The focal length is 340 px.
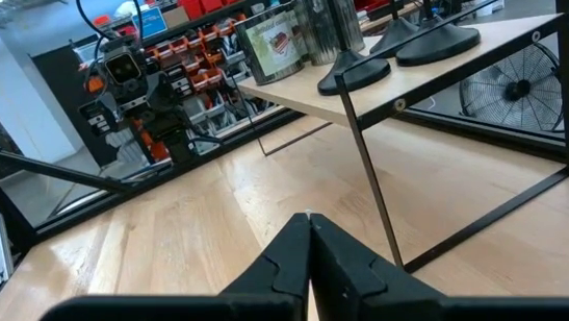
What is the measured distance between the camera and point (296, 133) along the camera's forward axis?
0.716 meters

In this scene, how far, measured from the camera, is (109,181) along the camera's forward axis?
28.19 inches

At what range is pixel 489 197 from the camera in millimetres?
340

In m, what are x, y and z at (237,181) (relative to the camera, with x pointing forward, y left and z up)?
(0.600, 0.084, -0.039)

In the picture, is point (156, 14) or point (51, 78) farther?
point (51, 78)

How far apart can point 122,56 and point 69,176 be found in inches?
12.17

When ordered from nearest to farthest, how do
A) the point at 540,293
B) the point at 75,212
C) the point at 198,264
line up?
1. the point at 540,293
2. the point at 198,264
3. the point at 75,212

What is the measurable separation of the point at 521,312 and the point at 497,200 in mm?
350

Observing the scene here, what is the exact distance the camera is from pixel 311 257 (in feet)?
0.279

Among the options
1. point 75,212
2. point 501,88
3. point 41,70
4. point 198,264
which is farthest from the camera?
point 41,70

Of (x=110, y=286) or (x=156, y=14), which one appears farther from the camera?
(x=156, y=14)

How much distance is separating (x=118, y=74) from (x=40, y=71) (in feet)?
16.369

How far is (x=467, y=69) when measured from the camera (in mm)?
258

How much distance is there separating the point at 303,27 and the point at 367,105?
0.822 ft

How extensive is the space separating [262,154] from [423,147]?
1.023ft

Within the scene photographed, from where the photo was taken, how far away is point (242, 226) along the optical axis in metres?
0.455

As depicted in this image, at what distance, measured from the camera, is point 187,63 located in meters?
2.442

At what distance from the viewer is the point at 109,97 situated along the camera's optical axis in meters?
0.529

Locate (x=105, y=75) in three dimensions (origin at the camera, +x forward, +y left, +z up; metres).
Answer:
(0.535, 0.290, 0.137)

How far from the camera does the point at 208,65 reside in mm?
2478

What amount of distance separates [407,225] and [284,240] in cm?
29.5

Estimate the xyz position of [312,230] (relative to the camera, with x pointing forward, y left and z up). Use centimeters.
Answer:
(9.1, -0.8, -1.9)

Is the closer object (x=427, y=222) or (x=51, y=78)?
(x=427, y=222)
